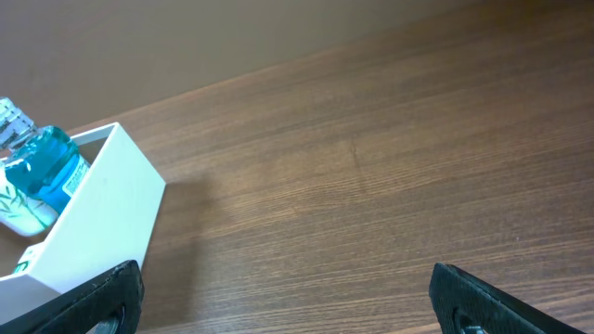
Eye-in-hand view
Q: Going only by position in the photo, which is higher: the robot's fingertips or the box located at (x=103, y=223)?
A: The box located at (x=103, y=223) is higher in the photo.
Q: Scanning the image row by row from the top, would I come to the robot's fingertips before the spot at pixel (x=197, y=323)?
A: Yes.
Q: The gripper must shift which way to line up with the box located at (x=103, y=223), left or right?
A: I'd say left.
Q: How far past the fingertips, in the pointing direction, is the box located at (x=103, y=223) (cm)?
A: 15.1 cm more.
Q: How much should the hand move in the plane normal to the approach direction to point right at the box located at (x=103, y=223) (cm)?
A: Move the gripper 17.3 cm to the left and 8.8 cm down.
